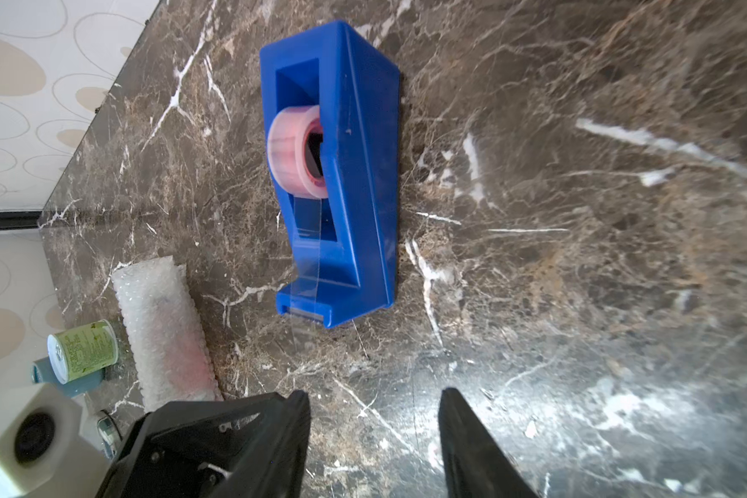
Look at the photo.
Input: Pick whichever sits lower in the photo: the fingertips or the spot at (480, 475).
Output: In the photo, the spot at (480, 475) appears lower than the fingertips.
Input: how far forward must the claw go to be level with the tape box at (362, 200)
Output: Looking down the gripper's axis, the fingertips are behind the tape box at (362, 200) by 0.090 meters.
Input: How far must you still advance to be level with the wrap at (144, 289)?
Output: To be level with the wrap at (144, 289), the gripper must still advance 0.186 meters.
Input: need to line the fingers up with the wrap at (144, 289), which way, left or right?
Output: With respect to the fingers, the wrap at (144, 289) is located on the left.
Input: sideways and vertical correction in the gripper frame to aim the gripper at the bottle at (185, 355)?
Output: To center the bottle at (185, 355) on the tool axis, the gripper moves 0.209 meters to the left and 0.155 meters down.
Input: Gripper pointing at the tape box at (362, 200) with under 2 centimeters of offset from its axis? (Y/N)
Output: N
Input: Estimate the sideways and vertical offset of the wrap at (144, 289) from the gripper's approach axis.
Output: In gripper coordinates, pointing the fingers straight at the wrap at (144, 289) calls for a shift of 0.248 meters to the left and 0.090 meters down.
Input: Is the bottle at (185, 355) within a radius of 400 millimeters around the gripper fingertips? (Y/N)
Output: Y
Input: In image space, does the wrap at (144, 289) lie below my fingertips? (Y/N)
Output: N.
